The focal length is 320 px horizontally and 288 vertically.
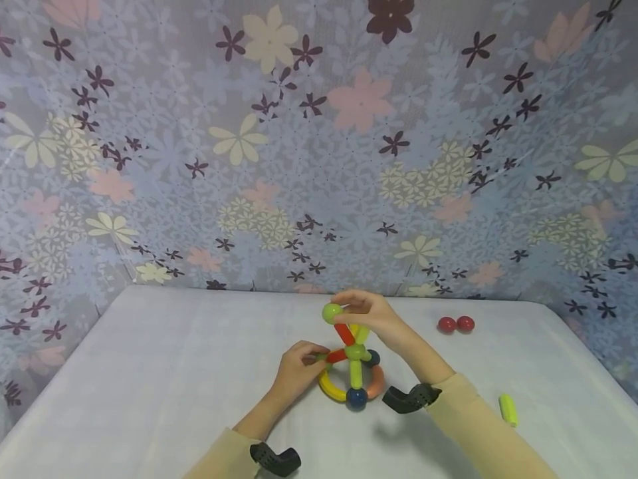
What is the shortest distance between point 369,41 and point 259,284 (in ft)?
1.85

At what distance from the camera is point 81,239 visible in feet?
1.91

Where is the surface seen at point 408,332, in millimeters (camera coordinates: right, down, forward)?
(126, 145, 461)

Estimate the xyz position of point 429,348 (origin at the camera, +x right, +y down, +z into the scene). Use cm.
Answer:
(15.3, 16.7, 45.2)

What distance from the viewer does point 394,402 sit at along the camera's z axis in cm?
43.7

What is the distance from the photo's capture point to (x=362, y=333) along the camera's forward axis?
1.700 ft

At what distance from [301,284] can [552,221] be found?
1.748ft

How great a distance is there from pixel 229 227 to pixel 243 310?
0.741 feet

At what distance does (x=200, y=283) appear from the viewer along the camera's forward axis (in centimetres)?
76.6

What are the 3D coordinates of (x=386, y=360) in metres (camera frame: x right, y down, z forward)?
(0.137, 0.272, 0.660)

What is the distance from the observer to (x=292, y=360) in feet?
1.75

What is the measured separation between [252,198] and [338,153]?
18.3 cm

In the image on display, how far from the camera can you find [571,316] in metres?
0.74

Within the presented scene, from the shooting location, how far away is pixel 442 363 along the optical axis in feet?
1.44

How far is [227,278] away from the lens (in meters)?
0.75

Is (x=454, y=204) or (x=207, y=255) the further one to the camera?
(x=207, y=255)

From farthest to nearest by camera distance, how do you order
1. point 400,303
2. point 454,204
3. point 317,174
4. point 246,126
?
point 400,303
point 454,204
point 317,174
point 246,126

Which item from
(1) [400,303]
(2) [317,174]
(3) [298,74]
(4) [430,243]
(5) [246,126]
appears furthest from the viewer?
(1) [400,303]

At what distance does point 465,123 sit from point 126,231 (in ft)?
2.17

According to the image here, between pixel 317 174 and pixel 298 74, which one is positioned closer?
pixel 298 74

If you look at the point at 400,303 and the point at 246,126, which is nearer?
the point at 246,126

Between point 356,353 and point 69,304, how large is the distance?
530mm

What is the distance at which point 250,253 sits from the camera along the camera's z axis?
0.68 metres
